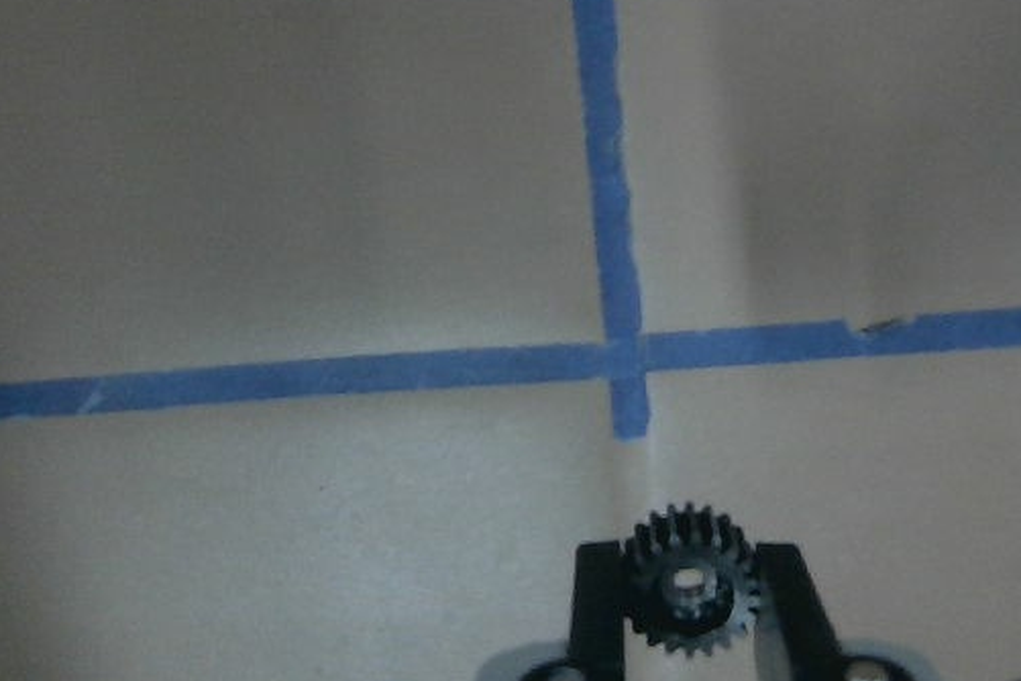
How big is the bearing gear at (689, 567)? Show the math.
Actual size ≈ 2.1 cm
Opposite edges: (684, 511), (698, 651)
Size in pixels = √((698 − 684)² + (651 − 511)²) = 141 px
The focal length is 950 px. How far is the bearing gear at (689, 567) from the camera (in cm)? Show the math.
Depth = focal length × actual size / size in pixels = 950 × 2.1 / 141 = 14.1 cm
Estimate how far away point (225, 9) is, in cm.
22.1
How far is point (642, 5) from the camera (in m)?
0.217
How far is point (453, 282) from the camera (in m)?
0.233
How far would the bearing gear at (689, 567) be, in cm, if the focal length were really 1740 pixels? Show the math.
Depth = focal length × actual size / size in pixels = 1740 × 2.1 / 141 = 25.9 cm
